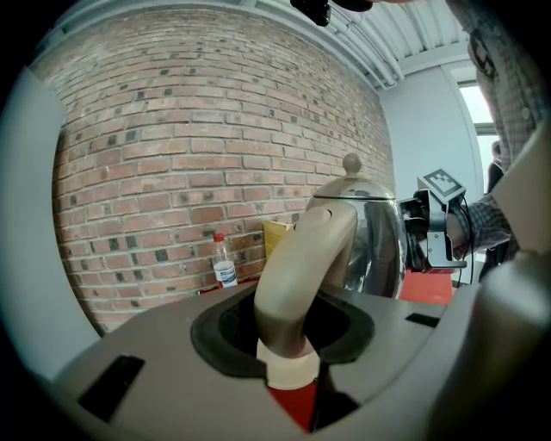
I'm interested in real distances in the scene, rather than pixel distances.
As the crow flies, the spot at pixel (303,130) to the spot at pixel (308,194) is 12in.
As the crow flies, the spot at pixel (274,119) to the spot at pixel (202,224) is 20in.
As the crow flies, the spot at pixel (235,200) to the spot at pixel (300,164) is 13in.
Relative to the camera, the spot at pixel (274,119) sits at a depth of 19in.
